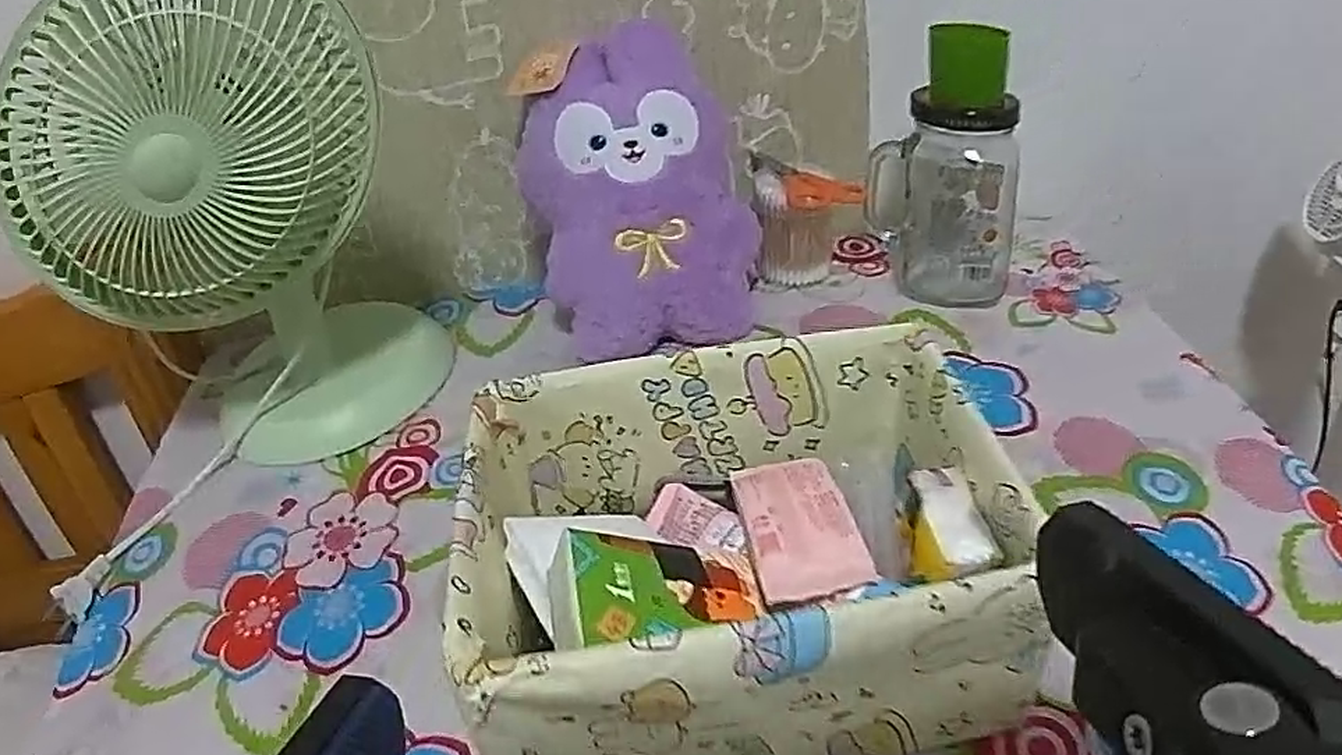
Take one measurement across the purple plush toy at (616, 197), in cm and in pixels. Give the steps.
Actual size: about 12.5 cm
Opposite edges: (541, 218), (729, 167)
Size in pixels = sqrt((729 - 541)^2 + (218 - 167)^2) = 195 px
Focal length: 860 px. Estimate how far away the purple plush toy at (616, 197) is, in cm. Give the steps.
Distance from the camera = focal length * actual size / size in pixels = 860 * 12.5 / 195 = 55.1 cm
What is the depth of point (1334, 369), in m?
0.687
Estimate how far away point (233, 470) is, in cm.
47.9
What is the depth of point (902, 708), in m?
0.282
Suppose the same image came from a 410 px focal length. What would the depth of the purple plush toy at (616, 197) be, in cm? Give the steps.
Distance from the camera = focal length * actual size / size in pixels = 410 * 12.5 / 195 = 26.3 cm
